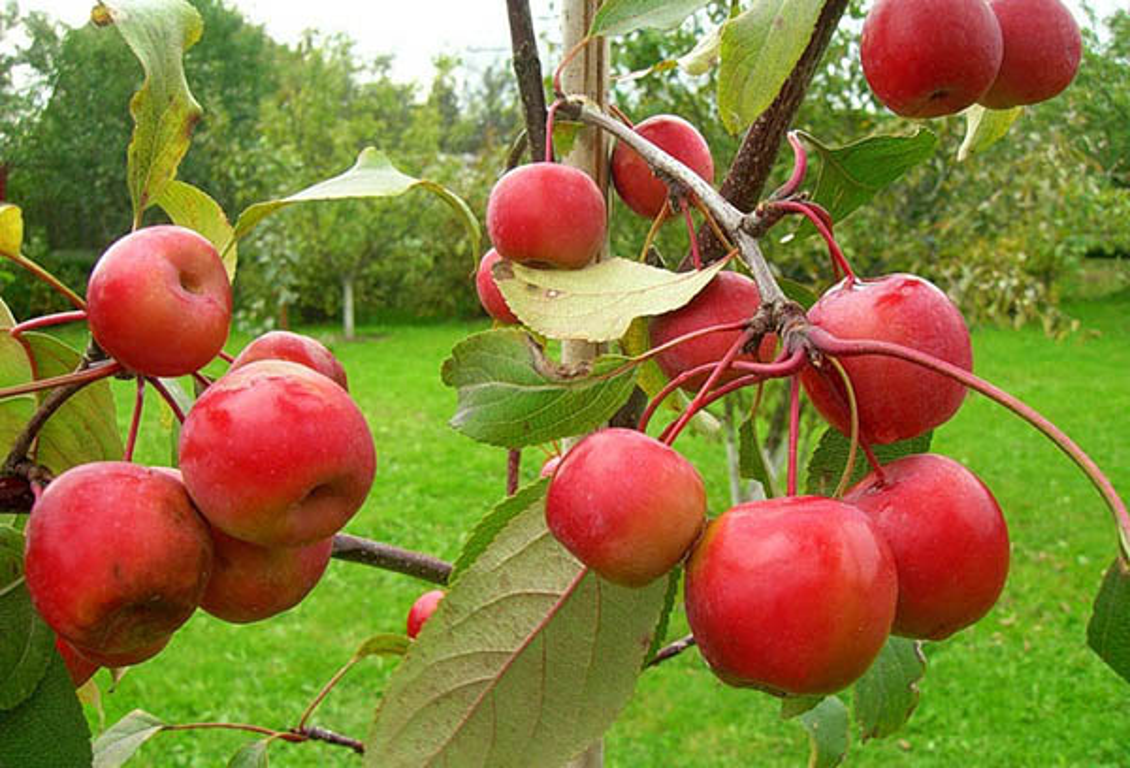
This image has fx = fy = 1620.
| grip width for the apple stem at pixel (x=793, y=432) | 2 millimeters |
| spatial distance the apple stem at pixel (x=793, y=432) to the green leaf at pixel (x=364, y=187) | 146 millimeters |
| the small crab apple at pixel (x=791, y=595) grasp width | 38 millimeters |
